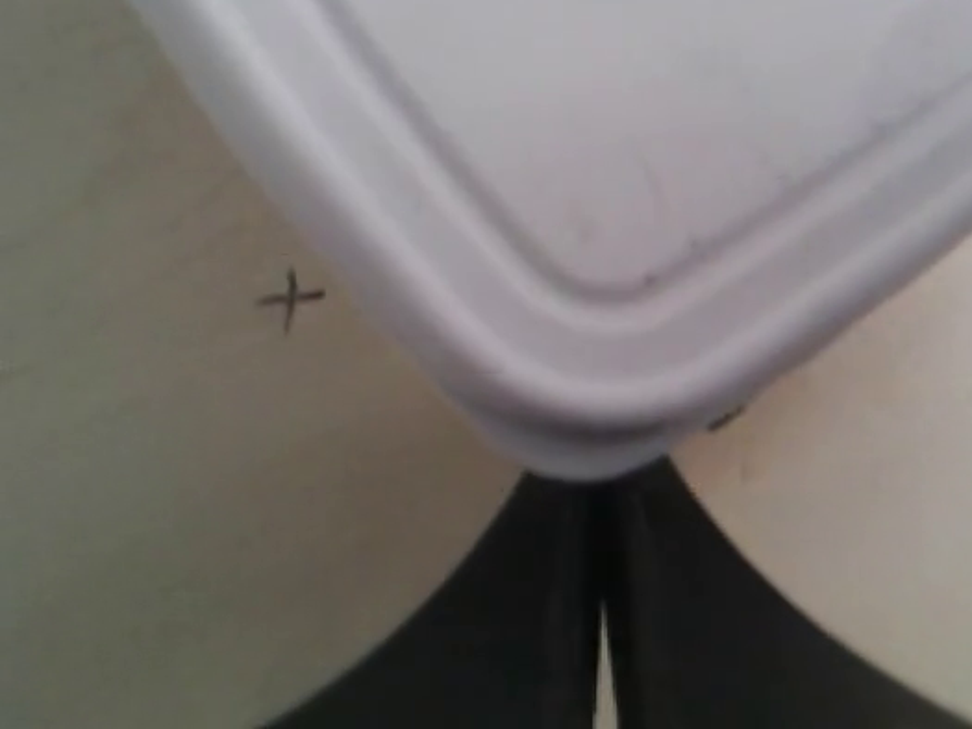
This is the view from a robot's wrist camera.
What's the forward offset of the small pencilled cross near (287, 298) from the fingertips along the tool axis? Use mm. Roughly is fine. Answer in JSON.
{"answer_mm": 32}

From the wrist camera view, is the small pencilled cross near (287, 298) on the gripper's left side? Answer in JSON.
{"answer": true}

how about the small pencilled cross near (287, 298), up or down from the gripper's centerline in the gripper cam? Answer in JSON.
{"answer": "up"}

